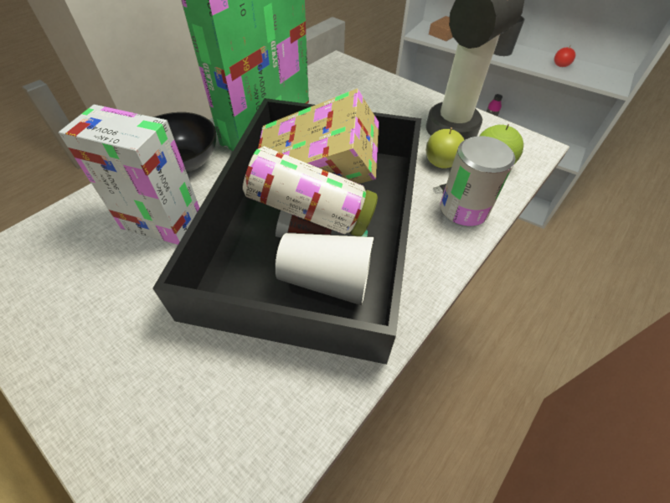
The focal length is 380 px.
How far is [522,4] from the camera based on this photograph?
547 mm

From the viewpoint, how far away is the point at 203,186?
2.008 feet

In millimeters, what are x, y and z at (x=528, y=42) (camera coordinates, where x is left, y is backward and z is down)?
(-689, -1367, -746)

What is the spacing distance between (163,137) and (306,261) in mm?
220

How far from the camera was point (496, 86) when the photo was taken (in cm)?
152.6

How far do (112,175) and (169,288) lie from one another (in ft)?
0.545

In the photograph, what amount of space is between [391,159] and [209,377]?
44.3cm

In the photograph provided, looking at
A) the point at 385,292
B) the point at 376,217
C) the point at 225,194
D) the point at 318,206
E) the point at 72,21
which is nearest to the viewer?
the point at 318,206

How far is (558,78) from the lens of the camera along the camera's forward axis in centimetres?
124.4

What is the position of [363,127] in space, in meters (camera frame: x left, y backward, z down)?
(-0.035, -0.475, -0.153)

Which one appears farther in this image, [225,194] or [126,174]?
[225,194]

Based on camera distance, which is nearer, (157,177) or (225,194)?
(157,177)

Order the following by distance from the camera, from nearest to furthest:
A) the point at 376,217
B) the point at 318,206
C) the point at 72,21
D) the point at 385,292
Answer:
the point at 318,206
the point at 385,292
the point at 376,217
the point at 72,21

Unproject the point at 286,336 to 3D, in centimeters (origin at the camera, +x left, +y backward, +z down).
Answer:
(5.4, -43.3, 9.6)

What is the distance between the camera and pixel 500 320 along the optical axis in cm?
138.2

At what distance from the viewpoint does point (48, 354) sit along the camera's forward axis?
1.439 ft

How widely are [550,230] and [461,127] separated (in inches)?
48.18

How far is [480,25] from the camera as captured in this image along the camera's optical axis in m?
0.533

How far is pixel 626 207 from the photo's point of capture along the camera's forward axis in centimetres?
174.3

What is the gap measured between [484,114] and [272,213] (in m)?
0.472

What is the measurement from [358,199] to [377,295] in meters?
0.129

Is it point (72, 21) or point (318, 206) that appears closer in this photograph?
point (318, 206)

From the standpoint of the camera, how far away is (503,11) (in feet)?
1.709
